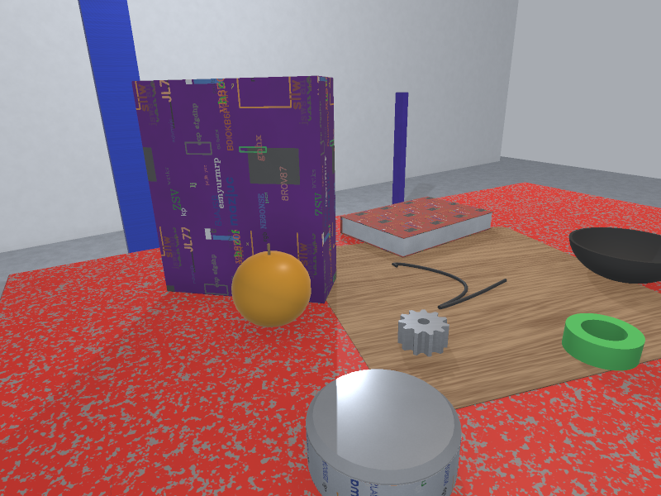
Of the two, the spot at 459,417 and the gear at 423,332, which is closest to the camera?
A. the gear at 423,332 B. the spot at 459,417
B
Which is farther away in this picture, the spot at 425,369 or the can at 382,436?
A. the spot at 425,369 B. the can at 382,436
A
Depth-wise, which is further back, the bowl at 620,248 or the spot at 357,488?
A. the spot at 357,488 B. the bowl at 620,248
B
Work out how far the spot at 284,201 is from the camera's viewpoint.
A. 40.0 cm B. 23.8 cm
A
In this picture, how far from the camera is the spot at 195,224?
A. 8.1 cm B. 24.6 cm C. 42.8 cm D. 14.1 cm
C
